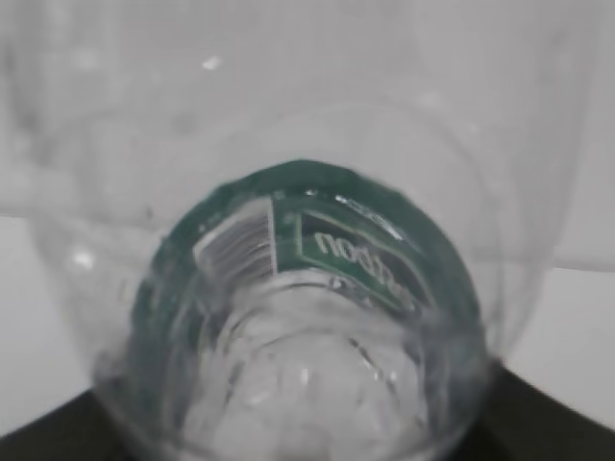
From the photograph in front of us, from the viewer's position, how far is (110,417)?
69 mm

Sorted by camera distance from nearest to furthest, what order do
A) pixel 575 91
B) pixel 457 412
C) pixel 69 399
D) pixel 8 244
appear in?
pixel 457 412 < pixel 69 399 < pixel 575 91 < pixel 8 244

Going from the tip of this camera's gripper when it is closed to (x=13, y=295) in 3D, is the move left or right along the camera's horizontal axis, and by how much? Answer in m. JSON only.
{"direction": "left", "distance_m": 0.267}

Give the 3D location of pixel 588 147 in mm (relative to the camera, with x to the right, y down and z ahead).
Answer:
(260, -61, 443)

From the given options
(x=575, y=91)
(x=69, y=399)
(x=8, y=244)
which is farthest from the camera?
(x=8, y=244)

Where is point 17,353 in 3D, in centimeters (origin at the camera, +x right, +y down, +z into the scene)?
(-22.7, 11.0, 37.0)

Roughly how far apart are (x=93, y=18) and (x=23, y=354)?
269 mm

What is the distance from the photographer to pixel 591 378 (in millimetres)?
365

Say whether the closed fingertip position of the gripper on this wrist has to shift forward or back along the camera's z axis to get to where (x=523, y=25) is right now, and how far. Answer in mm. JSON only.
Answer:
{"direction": "forward", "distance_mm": 270}

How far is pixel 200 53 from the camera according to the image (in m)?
0.379

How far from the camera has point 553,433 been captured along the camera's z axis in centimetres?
6.4

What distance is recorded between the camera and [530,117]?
1.408ft

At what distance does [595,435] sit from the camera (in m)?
0.063

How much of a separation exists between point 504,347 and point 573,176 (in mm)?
187

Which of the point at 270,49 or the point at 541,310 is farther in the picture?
the point at 541,310

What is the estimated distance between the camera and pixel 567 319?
1.398ft

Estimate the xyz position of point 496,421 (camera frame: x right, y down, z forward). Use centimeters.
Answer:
(2.6, 2.9, 6.7)

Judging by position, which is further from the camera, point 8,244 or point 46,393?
point 8,244

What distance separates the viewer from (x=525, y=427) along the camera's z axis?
6.5 centimetres

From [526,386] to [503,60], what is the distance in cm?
38.6

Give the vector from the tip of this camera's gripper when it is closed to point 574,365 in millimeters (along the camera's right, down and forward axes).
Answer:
(210, 96, 255)

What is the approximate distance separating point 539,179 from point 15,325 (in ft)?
1.607

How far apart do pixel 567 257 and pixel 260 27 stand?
0.391 metres

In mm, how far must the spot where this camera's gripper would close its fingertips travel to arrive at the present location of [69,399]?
291

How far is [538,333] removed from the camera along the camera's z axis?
1.340 ft

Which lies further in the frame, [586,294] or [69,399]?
[586,294]
